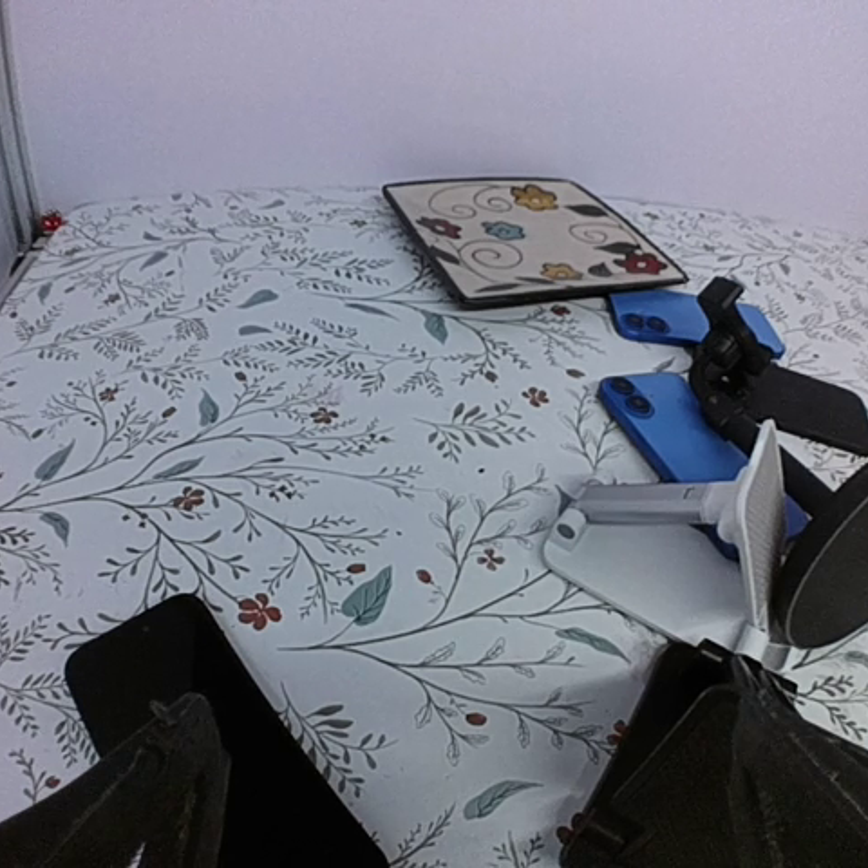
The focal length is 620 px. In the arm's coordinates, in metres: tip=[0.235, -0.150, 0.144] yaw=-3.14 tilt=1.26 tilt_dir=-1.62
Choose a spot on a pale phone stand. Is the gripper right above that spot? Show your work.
Pale phone stand: pixel (622, 541)
Spot straight below the gripper: (420, 845)
Gap right in the picture ≈ 0.093 m
Gap up in the picture ≈ 0.147 m
Picture right, in the arm's axes = (cos(yaw), sin(yaw)) = (cos(-3.14), sin(-3.14)) = (-1.000, -0.002)
Picture up, in the arm's axes = (-sin(yaw), cos(yaw)) = (0.002, -1.000)
Move = gap right * picture right + gap up * picture up = 0.093 * (-1.000, -0.002) + 0.147 * (0.002, -1.000) = (-0.093, -0.147) m
Target = tip + move = (0.235, -0.150) + (-0.093, -0.147) = (0.142, -0.297) m
Distance to move = sqrt((-0.093)^2 + (-0.147)^2) = 0.174 m
Lined up (within 0.02 m)? 0.174 >= 0.02, so no
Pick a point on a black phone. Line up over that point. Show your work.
Black phone: pixel (169, 651)
Spot straight below the gripper: (420, 845)
Gap right in the picture ≈ -0.107 m
Gap up in the picture ≈ 0.063 m
Picture right, in the arm's axes = (cos(yaw), sin(yaw)) = (cos(-3.14), sin(-3.14)) = (-1.000, -0.002)
Picture up, in the arm's axes = (-sin(yaw), cos(yaw)) = (0.002, -1.000)
Move = gap right * picture right + gap up * picture up = -0.107 * (-1.000, -0.002) + 0.063 * (0.002, -1.000) = (0.107, -0.063) m
Target = tip + move = (0.235, -0.150) + (0.107, -0.063) = (0.342, -0.213) m
Distance to move = sqrt(0.107^2 + (-0.063)^2) = 0.124 m
Lined up already (within 0.02 m)? 0.124 >= 0.02, so no
